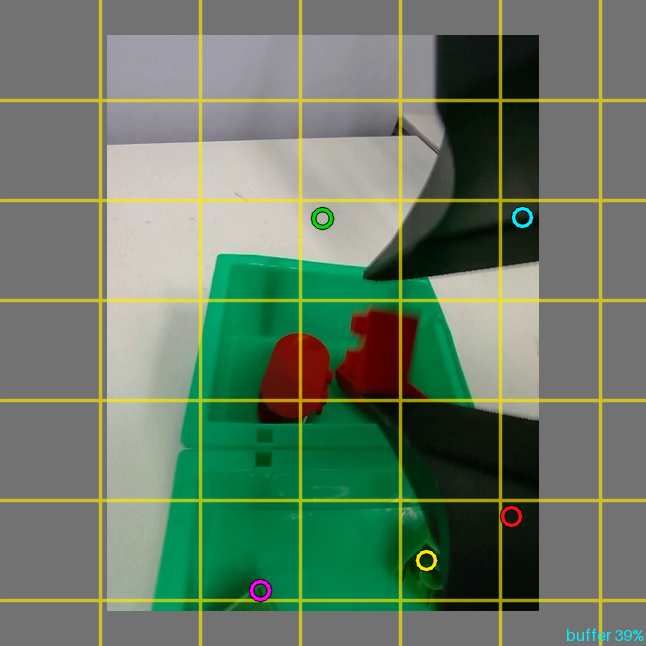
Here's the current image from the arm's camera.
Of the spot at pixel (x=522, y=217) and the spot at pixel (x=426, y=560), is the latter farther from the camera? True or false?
true
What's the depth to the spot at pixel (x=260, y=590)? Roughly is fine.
16 cm
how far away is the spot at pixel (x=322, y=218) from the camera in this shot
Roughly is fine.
38 cm
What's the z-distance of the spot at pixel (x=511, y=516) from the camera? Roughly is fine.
6 cm
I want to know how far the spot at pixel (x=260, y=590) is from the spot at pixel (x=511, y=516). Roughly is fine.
15 cm
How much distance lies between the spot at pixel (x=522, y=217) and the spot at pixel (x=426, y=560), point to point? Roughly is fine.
18 cm
